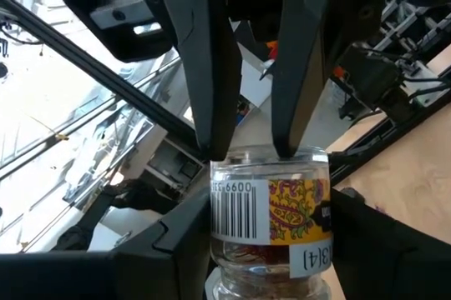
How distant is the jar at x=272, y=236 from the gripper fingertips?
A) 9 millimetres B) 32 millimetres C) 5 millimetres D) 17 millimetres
B
